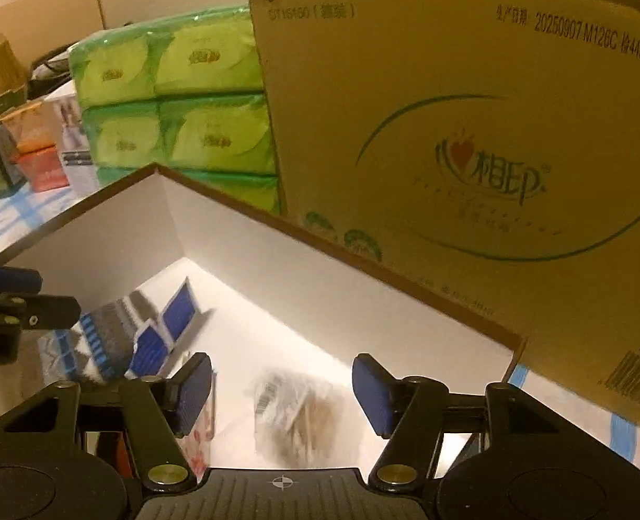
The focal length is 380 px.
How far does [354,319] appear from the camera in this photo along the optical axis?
0.255m

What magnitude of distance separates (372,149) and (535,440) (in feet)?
0.763

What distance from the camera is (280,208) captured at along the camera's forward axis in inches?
15.42

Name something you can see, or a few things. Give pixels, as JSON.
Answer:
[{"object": "clear plastic bag", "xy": [291, 416]}]

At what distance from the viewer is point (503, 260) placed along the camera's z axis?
24.2cm

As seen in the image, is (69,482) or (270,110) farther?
(270,110)

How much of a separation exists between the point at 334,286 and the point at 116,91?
33.8 cm

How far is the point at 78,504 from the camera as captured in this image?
0.041 meters

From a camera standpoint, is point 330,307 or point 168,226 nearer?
point 330,307

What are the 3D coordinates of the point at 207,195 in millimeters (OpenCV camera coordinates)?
(-90, -53, 305)

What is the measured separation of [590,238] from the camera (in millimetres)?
189

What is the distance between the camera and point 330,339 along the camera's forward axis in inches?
11.57

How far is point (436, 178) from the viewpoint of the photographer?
0.801 feet

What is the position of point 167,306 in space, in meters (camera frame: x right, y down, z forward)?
(-0.125, 0.038, 0.303)

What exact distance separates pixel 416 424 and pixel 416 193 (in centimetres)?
20.8

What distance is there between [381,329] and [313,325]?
0.241 ft

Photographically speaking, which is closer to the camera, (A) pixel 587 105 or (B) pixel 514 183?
(A) pixel 587 105

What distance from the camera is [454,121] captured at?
21.1 centimetres
